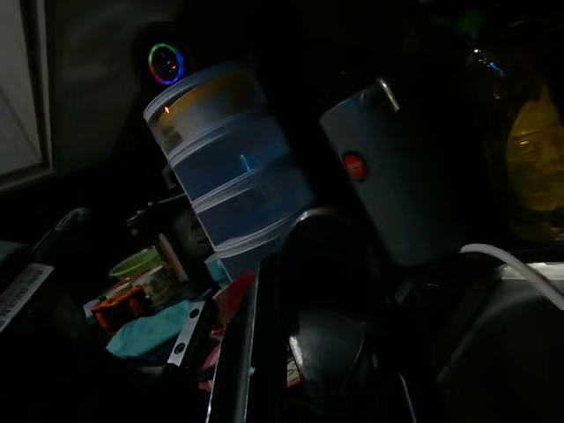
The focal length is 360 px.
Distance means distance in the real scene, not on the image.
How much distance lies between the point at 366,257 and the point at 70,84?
104.9 cm

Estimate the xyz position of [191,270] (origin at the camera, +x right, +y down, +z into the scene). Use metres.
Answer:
(-0.233, 0.171, 0.891)

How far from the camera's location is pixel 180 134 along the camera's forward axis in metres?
0.657

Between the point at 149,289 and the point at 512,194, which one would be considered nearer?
the point at 512,194

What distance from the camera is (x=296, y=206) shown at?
65.1 centimetres

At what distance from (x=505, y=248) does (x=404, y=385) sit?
1.415 feet

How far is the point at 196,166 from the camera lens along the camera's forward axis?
2.145ft

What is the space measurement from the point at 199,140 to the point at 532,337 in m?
0.555

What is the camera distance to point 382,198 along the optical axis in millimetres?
460

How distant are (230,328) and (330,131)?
43.4 cm

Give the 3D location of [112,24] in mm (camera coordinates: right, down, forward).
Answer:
(-363, -377, 744)

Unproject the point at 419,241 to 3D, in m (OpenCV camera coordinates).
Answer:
(0.175, 0.050, 0.452)

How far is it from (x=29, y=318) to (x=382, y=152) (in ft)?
1.278

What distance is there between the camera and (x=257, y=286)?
0.081 m

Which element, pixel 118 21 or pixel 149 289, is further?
pixel 149 289

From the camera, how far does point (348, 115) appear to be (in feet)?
1.465

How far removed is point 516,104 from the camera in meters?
0.368

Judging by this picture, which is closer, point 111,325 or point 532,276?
point 532,276

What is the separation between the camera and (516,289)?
38.3 cm

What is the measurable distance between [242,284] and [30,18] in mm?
663

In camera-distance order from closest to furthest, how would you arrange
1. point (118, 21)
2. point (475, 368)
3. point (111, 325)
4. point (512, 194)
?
point (475, 368) → point (512, 194) → point (118, 21) → point (111, 325)

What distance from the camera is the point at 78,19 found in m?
0.701

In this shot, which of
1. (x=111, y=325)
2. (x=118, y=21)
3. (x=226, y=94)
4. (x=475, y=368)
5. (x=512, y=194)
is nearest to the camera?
(x=475, y=368)
